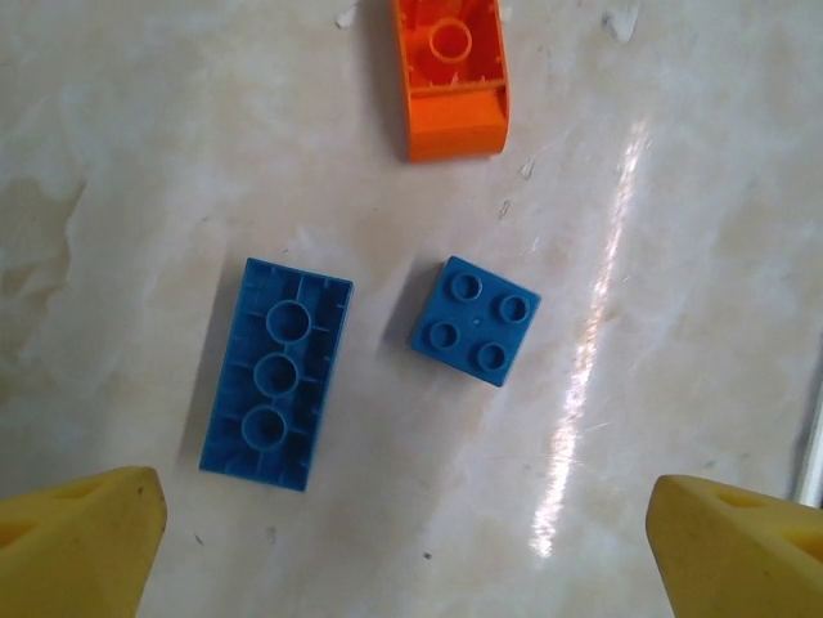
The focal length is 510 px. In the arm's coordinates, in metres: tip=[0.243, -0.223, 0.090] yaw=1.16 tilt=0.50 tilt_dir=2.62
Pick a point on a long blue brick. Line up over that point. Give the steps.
Long blue brick: pixel (277, 374)
Where the gripper would land: (392, 423)
Error right in the picture ~ -0.035 m
Error up in the picture ~ 0.018 m
Picture right, in the arm's axes = (cos(yaw), sin(yaw)) = (cos(1.16), sin(1.16)) = (0.399, 0.917)
Picture up, in the arm's axes = (-sin(yaw), cos(yaw)) = (-0.917, 0.399)
Move = error right * picture right + error up * picture up = -0.035 * (0.399, 0.917) + 0.018 * (-0.917, 0.399) = (-0.030, -0.025) m
New position = tip + move = (0.243, -0.223) + (-0.030, -0.025) = (0.213, -0.248) m
Distance to move = sqrt((-0.030)**2 + (-0.025)**2) = 0.039 m
Lined up already (within 0.02 m)? 0.039 >= 0.02, so no
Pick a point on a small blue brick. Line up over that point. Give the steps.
Small blue brick: pixel (476, 319)
Where the gripper would land: (392, 423)
Error right in the picture ~ 0.025 m
Error up in the picture ~ 0.035 m
Picture right, in the arm's axes = (cos(yaw), sin(yaw)) = (cos(1.16), sin(1.16)) = (0.399, 0.917)
Picture up, in the arm's axes = (-sin(yaw), cos(yaw)) = (-0.917, 0.399)
Move = error right * picture right + error up * picture up = 0.025 * (0.399, 0.917) + 0.035 * (-0.917, 0.399) = (-0.022, 0.037) m
New position = tip + move = (0.243, -0.223) + (-0.022, 0.037) = (0.221, -0.186) m
Distance to move = sqrt((-0.022)**2 + 0.037**2) = 0.043 m
Lined up already (within 0.02 m)? 0.043 >= 0.02, so no
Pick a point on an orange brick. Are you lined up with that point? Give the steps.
Orange brick: pixel (452, 77)
Where the gripper would land: (392, 423)
Error right in the picture ~ 0.017 m
Error up in the picture ~ 0.110 m
Picture right, in the arm's axes = (cos(yaw), sin(yaw)) = (cos(1.16), sin(1.16)) = (0.399, 0.917)
Picture up, in the arm's axes = (-sin(yaw), cos(yaw)) = (-0.917, 0.399)
Move = error right * picture right + error up * picture up = 0.017 * (0.399, 0.917) + 0.110 * (-0.917, 0.399) = (-0.094, 0.059) m
New position = tip + move = (0.243, -0.223) + (-0.094, 0.059) = (0.149, -0.164) m
Distance to move = sqrt((-0.094)**2 + 0.059**2) = 0.111 m
Lined up (within 0.02 m)? 0.111 >= 0.02, so no
